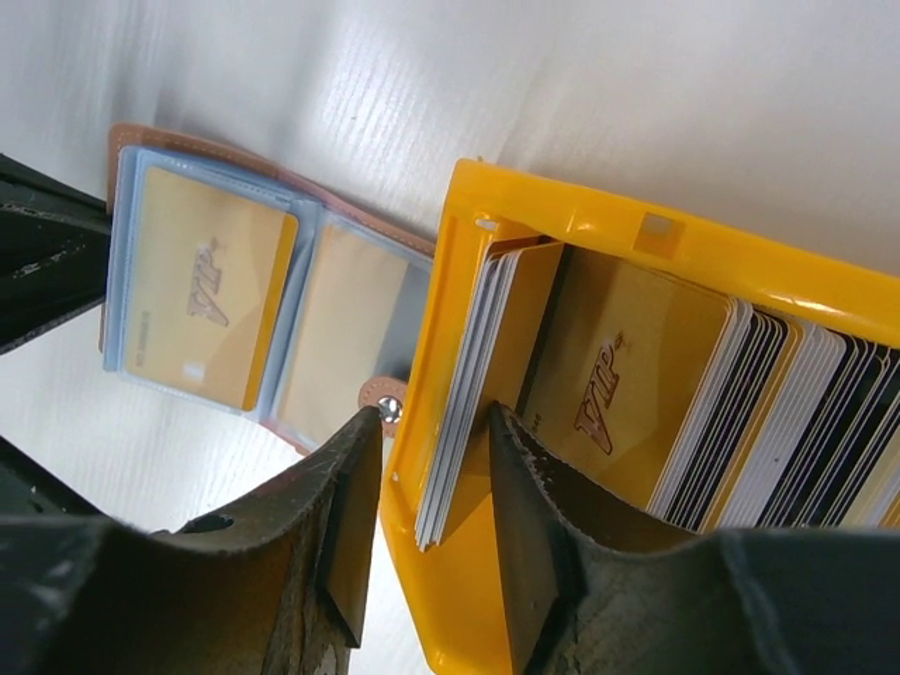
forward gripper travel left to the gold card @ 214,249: 7.3 cm
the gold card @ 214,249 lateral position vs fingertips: left 8.1 cm
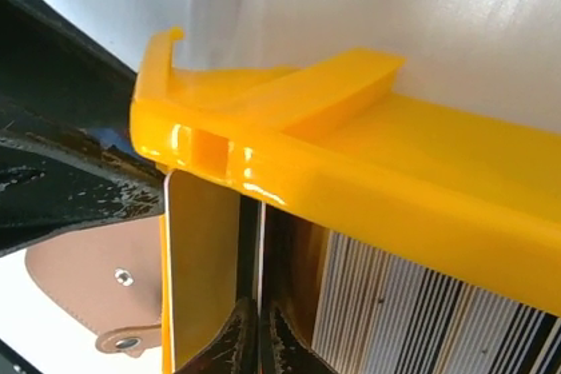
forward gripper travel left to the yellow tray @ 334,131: 0.7 cm
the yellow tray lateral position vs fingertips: right 1.6 cm
